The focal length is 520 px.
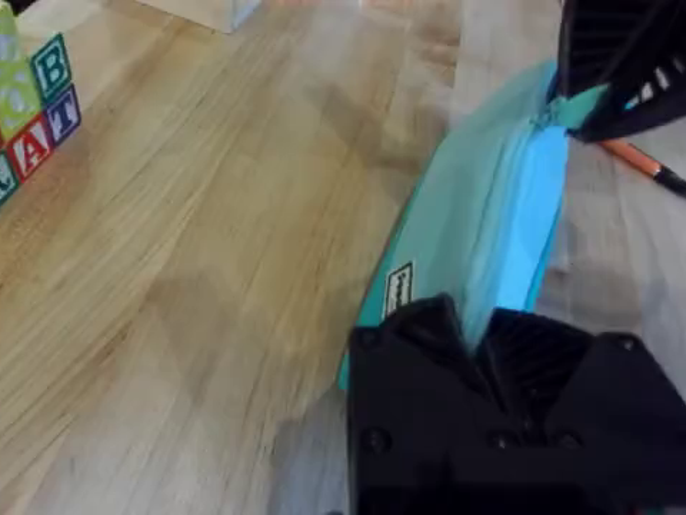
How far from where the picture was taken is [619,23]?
20.4 centimetres

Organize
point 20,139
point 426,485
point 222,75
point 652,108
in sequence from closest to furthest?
point 426,485 < point 652,108 < point 20,139 < point 222,75

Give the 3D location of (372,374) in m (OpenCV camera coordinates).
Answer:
(0.008, 0.032, 0.143)

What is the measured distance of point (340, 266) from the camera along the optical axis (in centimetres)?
29.3

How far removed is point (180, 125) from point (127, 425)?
0.194 meters

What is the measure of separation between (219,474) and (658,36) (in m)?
0.242

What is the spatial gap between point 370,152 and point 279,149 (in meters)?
0.063

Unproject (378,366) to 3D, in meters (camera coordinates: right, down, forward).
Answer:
(0.010, 0.031, 0.146)

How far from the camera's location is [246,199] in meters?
0.308

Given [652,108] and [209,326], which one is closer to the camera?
[652,108]

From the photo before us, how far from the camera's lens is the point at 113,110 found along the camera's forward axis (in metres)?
0.330

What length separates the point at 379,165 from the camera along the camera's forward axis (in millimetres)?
350

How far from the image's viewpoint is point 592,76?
0.682 feet

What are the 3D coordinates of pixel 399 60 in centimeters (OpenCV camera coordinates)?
(4.7, -16.2, 43.2)

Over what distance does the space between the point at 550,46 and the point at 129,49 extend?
0.379 meters

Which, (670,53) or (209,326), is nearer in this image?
(670,53)

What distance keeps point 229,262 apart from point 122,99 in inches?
5.72

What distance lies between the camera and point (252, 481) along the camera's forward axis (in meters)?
0.216

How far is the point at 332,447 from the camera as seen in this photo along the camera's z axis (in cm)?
23.2

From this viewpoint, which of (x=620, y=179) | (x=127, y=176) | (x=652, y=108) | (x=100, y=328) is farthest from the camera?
(x=620, y=179)

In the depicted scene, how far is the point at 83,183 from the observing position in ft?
0.955

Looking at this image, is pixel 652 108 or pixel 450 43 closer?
pixel 652 108

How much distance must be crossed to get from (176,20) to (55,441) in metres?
0.319
